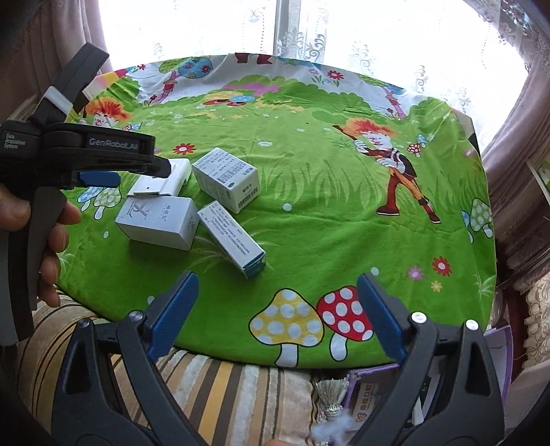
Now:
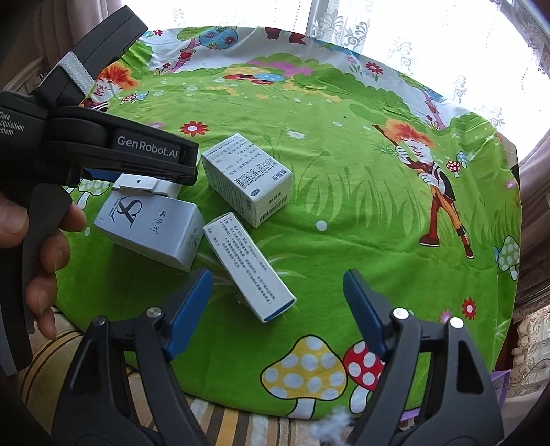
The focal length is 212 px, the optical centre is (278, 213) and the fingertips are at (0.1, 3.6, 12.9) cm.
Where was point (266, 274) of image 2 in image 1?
[242, 237]
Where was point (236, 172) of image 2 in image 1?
[217, 173]
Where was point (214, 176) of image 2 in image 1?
[203, 181]
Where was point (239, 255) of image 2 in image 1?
[222, 226]
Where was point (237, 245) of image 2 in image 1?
[221, 220]
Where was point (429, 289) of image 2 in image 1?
[391, 249]
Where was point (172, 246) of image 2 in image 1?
[176, 227]
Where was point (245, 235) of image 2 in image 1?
[226, 213]
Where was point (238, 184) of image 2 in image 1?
[219, 181]
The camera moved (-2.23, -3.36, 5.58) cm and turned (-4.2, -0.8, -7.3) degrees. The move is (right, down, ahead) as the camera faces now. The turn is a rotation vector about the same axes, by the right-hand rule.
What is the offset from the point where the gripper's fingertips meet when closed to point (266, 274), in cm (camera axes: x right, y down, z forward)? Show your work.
Same point in image 1: (242, 237)
Lens distortion: small
With the camera's turn undone = (242, 237) rotated by (4.2, 0.8, 7.3) degrees = (243, 217)
Disparity in y = 217 - 274 = -57 px
Pixels from centre = 217 - 213 = 4 px
Depth = (focal length * move down - pixels from centre * move ahead) / disparity = (212 * (-3.36) - 4 * 5.58) / (-57) = (-712.32 - 22.32) / (-57) = -734.64 / (-57) = 12.9 cm
Right of the camera ≈ -0.8 cm
Down from the camera ≈ 3.9 cm
Offset = (right, down, depth) - fingertips = (-0.8, 3.9, 12.9) - (0.1, 3.6, 12.9) = (-0.9, 0.3, 0.0) cm
If I closed now, would that point be between the fingertips? yes
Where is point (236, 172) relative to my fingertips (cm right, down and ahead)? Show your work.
Same point in image 1: (217, 173)
Lens distortion: small
With the camera's turn undone = (217, 173) rotated by (4.2, 0.8, 7.3) degrees = (226, 149)
Disparity in y = 149 - 172 = -23 px
Pixels from centre = 149 - 213 = -64 px
Depth = (focal length * move down - pixels from centre * move ahead) / disparity = (212 * (-3.36) - (-64) * 5.58) / (-23) = (-712.32 - (-357.12)) / (-23) = -355.2 / (-23) = 15.4 cm
Right of the camera = (x - centre x) * depth / focal length = (236 - 278) * 15.4 / 212 = -3.1 cm
Down from the camera = (y - centre y) * depth / focal length = (172 - 213) * 15.4 / 212 = -3.0 cm
Offset = (right, down, depth) - fingertips = (-3.1, -3.0, 15.4) - (0.1, 3.6, 12.9) = (-3.2, -6.6, 2.5) cm
If I closed now, would that point be between the fingertips? no
